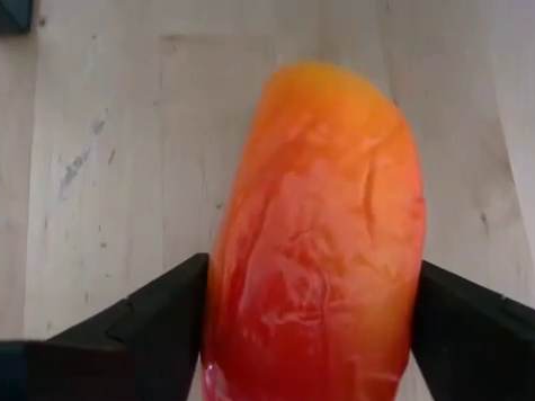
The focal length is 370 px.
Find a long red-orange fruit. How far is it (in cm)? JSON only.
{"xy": [318, 252], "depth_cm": 8.0}
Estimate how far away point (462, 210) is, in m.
0.145
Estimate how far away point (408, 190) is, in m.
0.088
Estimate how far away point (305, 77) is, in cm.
9.3
